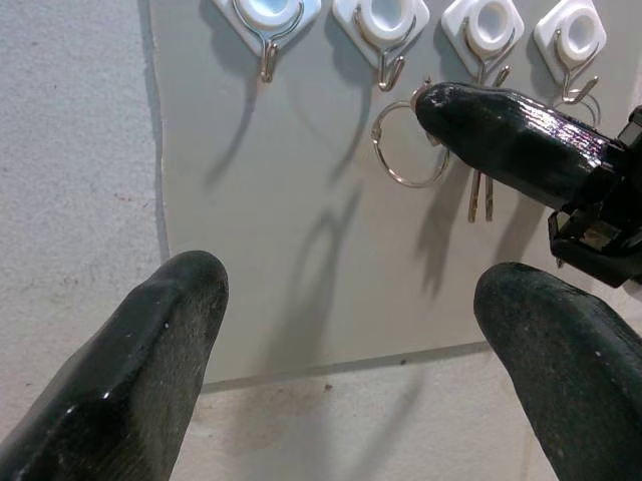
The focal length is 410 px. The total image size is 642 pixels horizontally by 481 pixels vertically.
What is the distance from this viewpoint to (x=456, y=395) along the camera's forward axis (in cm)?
29.9

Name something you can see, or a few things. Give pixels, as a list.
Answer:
- key ring (409,148)

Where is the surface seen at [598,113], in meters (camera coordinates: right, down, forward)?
(0.183, -0.087, 0.267)

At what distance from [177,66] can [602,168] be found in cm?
18.2

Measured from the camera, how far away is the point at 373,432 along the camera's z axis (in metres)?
0.28

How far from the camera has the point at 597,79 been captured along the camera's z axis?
25.6 cm

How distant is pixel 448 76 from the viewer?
0.23 m

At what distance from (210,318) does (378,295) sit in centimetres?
17.5

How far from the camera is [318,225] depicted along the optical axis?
22.9 cm

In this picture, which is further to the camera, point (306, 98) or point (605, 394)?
point (306, 98)

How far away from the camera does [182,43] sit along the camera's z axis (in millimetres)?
187

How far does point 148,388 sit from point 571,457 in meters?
0.07

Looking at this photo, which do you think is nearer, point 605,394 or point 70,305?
point 605,394

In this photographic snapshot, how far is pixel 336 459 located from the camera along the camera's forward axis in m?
0.28

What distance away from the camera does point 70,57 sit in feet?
0.58

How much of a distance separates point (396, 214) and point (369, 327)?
0.243 feet

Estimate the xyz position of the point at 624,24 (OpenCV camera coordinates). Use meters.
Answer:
(0.193, -0.141, 0.257)

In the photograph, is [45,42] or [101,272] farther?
[101,272]
